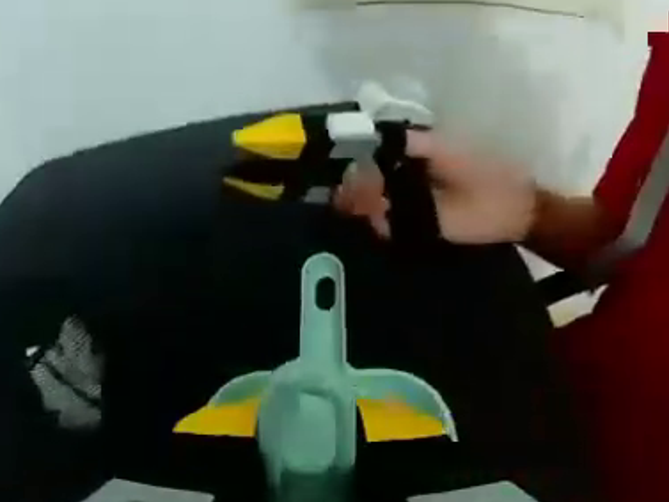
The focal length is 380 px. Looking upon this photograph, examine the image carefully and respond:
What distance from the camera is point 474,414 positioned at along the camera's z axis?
20.4cm

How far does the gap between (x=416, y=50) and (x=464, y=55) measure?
0.262 ft

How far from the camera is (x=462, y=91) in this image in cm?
53.9

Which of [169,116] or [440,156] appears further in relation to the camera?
[169,116]

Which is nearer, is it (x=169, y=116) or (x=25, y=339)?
(x=25, y=339)

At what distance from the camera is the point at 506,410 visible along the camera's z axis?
202 millimetres

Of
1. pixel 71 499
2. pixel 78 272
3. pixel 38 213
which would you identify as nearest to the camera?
pixel 71 499

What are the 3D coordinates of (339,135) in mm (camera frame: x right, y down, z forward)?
(4, -82, 259)

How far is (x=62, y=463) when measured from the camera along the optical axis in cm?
18.1

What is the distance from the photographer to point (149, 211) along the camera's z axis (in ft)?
1.23

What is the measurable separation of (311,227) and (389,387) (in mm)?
175

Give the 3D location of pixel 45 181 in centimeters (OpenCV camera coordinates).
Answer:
(-46.3, -10.4, 46.4)

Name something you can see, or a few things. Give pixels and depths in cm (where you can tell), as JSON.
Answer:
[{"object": "teal handle", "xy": [322, 321]}, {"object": "round black tabletop", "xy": [141, 251], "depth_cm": 33.1}]

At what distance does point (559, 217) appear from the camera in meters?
0.31

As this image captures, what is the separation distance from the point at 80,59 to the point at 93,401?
1.682 ft

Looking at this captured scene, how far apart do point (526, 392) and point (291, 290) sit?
0.611 ft

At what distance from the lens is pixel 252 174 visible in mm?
290

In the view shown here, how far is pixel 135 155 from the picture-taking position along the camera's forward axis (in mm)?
477
